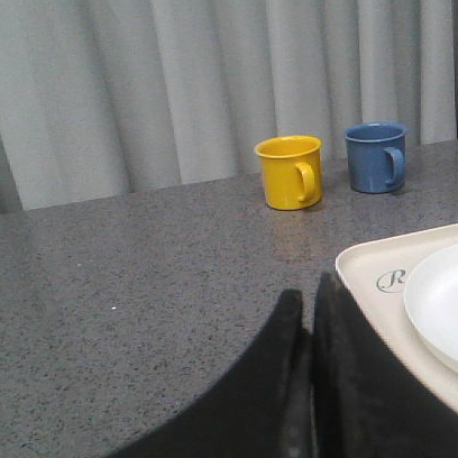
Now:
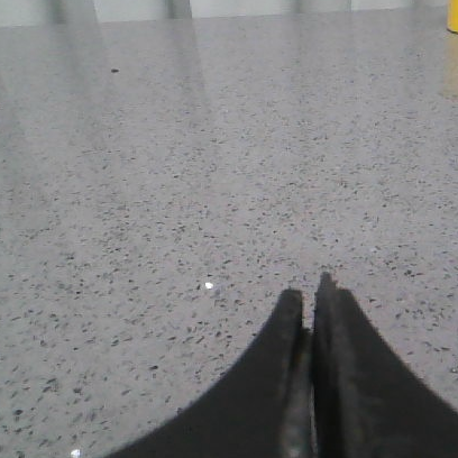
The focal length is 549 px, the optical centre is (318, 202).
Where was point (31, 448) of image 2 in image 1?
out of view
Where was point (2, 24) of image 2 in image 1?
out of view
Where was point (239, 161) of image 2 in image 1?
[87, 412]
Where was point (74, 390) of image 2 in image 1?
out of view
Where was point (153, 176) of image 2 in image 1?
[4, 450]
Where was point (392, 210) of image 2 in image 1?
hidden
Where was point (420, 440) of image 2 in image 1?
on the gripper
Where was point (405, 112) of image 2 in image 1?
[235, 320]
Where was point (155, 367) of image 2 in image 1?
out of view
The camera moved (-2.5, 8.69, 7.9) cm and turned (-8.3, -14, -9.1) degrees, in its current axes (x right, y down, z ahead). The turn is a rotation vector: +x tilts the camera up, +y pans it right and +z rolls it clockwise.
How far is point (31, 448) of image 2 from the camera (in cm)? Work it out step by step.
Same point in image 1: out of view, so can't triangulate
Estimated depth ≈ 16.1 cm
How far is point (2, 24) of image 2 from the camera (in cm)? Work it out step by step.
Same point in image 1: out of view, so can't triangulate
Estimated depth ≈ 69.2 cm
